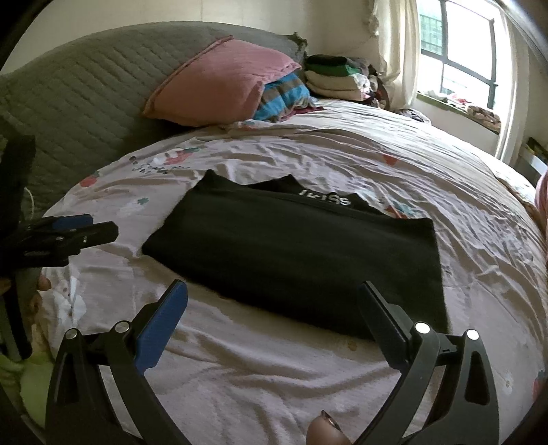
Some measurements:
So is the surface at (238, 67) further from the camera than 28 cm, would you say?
Yes.

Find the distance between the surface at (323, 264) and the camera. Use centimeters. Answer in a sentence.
The camera depth at the surface at (323, 264) is 23.3 cm.

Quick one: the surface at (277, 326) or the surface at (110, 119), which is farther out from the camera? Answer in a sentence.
For the surface at (110, 119) versus the surface at (277, 326), the deeper object is the surface at (110, 119).

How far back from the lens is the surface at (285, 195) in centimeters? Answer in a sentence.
Along the camera's viewing axis, the surface at (285, 195) is 35.9 cm out.

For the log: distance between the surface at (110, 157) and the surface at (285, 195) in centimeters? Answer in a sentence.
Between the surface at (110, 157) and the surface at (285, 195), the distance is 67.4 cm.

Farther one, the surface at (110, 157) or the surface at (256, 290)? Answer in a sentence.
Looking at the surface at (110, 157) and the surface at (256, 290), the one further back is the surface at (110, 157).

